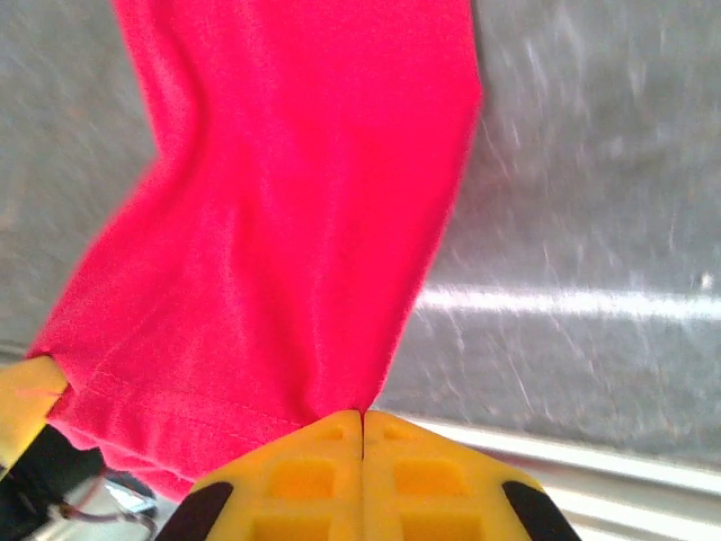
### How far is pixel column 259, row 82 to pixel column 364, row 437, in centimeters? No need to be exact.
Roughly 18 centimeters

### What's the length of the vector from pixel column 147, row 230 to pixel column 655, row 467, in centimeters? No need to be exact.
Roughly 26 centimeters

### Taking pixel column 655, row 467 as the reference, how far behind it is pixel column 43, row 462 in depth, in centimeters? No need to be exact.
Roughly 17 centimeters

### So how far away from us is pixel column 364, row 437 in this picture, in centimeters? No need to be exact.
Roughly 8 centimeters

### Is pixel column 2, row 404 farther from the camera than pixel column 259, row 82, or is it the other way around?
Pixel column 259, row 82

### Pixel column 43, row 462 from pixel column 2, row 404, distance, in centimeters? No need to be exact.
Roughly 24 centimeters

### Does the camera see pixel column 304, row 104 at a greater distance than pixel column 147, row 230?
No

